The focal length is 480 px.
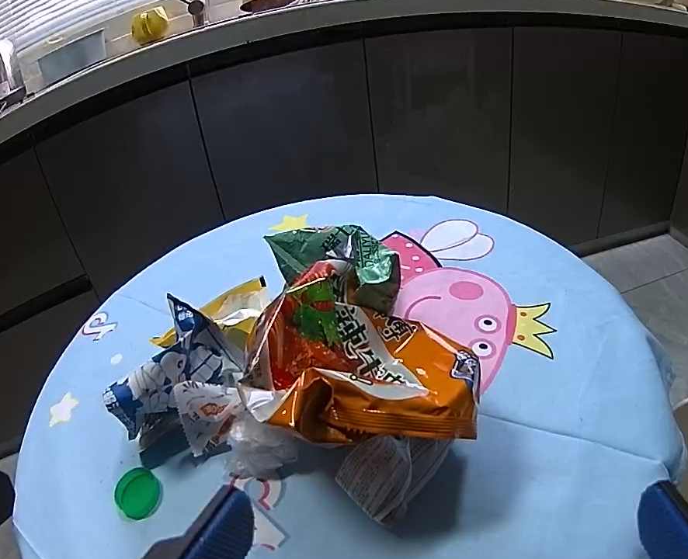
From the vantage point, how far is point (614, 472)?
9.45 inches

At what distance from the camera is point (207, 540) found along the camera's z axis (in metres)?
0.09

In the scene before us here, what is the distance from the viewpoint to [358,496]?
0.25 meters

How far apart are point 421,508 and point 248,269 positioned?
1.060 feet

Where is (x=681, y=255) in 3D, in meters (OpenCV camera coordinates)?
(1.100, -0.120, 1.299)

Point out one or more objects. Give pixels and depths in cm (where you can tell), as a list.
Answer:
- orange bag (369, 380)
- blue-and-white pack (167, 380): 30.6 cm
- green wrapper (338, 251): 30.1 cm
- green lid (137, 492): 29.6 cm

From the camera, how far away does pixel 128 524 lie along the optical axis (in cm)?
27.9

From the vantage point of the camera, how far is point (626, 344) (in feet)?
1.06

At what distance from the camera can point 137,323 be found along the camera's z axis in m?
0.47

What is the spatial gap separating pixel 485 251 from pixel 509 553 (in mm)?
302

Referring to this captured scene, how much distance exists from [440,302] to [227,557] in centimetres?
33.5

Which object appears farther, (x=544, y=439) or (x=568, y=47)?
(x=568, y=47)

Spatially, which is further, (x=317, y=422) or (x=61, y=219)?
(x=61, y=219)

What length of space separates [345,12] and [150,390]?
0.80 m

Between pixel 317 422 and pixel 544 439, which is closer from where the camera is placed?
pixel 317 422

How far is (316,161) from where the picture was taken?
38.70 inches

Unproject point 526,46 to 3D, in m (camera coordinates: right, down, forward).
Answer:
(0.379, -0.548, 0.945)

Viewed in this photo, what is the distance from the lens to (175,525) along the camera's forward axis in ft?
0.90
